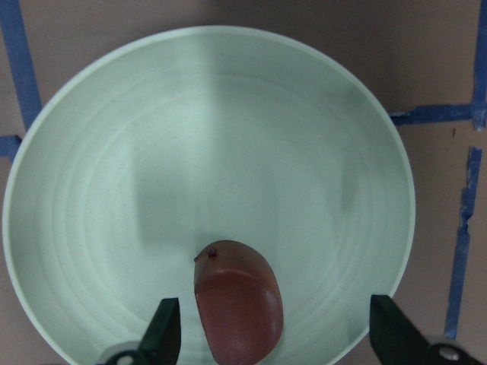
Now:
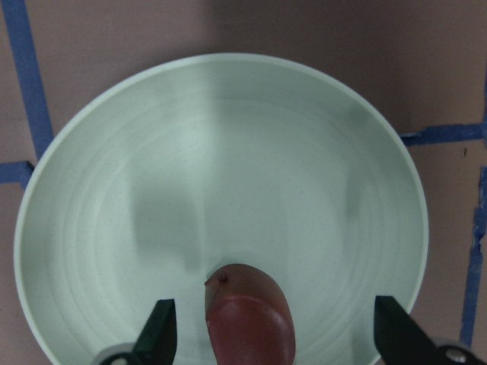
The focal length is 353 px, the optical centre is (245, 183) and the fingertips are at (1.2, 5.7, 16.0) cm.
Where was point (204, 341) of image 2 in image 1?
[193, 316]
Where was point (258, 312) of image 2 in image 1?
[247, 287]
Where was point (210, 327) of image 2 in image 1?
[199, 300]
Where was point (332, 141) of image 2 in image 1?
[323, 121]
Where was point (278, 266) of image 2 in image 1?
[268, 243]
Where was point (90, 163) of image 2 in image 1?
[78, 137]
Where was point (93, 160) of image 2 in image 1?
[82, 135]
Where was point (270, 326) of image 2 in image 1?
[259, 300]
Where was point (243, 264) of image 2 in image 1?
[233, 240]
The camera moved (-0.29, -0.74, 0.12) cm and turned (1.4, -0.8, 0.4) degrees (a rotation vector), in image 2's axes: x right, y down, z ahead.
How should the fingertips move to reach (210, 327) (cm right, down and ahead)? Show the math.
Same point in image 1: (199, 300)
Lens distortion: small
Without the rotation = (199, 300) rotated by (-1.4, 0.8, -0.4) degrees = (204, 310)
Shift in y = 310 - 327 = -17 px
Pixels from centre = 310 - 183 = 127 px
Depth = (focal length * move down - pixels from centre * move ahead) / shift = (353 * (-0.74) - 127 * 0.12) / (-17) = (-261.22 - 15.24) / (-17) = -276.46 / (-17) = 16.3 cm
Right of the camera = (x - centre x) * depth / focal length = (210 - 245) * 16.3 / 353 = -1.6 cm
Down from the camera = (y - centre y) * depth / focal length = (327 - 183) * 16.3 / 353 = 6.6 cm
Offset = (right, down, depth) - fingertips = (-1.6, 6.6, 16.3) - (1.2, 5.7, 16.0) = (-2.8, 0.9, 0.3) cm
If I closed now, would that point be between the fingertips? maybe
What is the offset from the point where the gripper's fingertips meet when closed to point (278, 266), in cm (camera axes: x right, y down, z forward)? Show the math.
Same point in image 1: (268, 243)
Lens distortion: small
Without the rotation = (268, 243) rotated by (-1.4, 0.8, -0.4) degrees = (274, 252)
Shift in y = 252 - 266 = -14 px
Pixels from centre = 252 - 183 = 69 px
Depth = (focal length * move down - pixels from centre * move ahead) / shift = (353 * (-0.74) - 69 * 0.12) / (-14) = (-261.22 - 8.28) / (-14) = -269.5 / (-14) = 19.2 cm
Right of the camera = (x - centre x) * depth / focal length = (278 - 245) * 19.2 / 353 = 1.8 cm
Down from the camera = (y - centre y) * depth / focal length = (266 - 183) * 19.2 / 353 = 4.5 cm
Offset = (right, down, depth) - fingertips = (1.8, 4.5, 19.2) - (1.2, 5.7, 16.0) = (0.6, -1.2, 3.2) cm
If I closed now, would that point be between the fingertips? no
